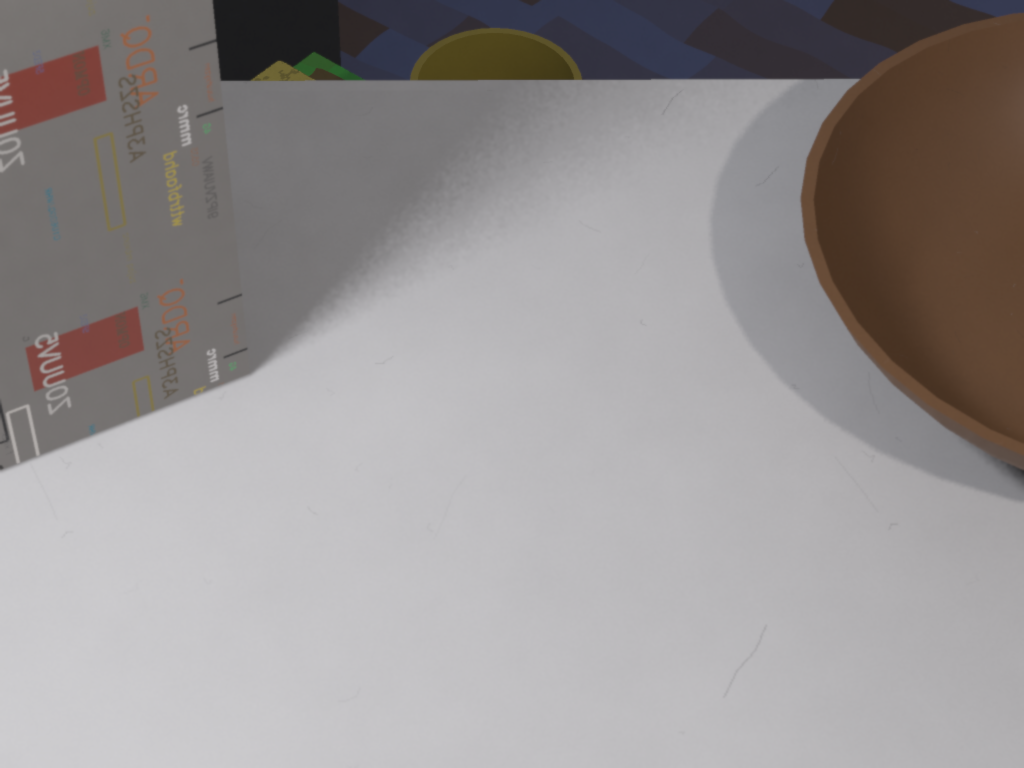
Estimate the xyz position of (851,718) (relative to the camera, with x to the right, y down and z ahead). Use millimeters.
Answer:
(69, 68, 462)

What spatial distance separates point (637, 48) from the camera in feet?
7.458

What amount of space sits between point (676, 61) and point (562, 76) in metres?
1.391

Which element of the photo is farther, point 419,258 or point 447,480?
point 419,258

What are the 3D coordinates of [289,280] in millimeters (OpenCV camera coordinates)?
(-53, -25, 542)

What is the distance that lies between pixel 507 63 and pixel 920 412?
1.386ft

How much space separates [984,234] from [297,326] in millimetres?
169

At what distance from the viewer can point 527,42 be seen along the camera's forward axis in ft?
2.944

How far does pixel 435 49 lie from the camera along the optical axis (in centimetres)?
89.0

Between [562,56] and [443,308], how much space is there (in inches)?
14.57

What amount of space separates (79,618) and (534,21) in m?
1.875

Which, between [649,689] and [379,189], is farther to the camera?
[379,189]

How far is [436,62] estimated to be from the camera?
0.893 metres

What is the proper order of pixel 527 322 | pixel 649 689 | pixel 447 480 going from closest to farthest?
pixel 649 689 → pixel 447 480 → pixel 527 322

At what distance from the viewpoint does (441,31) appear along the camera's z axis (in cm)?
228.5

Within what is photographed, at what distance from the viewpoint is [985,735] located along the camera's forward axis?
1.509ft

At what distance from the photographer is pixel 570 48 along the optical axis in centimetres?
227.1

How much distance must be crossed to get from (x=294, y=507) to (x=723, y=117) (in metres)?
0.166

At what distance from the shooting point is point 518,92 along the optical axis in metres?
0.590

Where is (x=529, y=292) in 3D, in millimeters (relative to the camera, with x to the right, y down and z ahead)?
(4, -22, 541)

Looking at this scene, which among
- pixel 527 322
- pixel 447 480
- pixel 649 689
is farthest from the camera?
pixel 527 322

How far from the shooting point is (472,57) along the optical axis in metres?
0.903

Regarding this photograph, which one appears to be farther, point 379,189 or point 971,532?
point 379,189
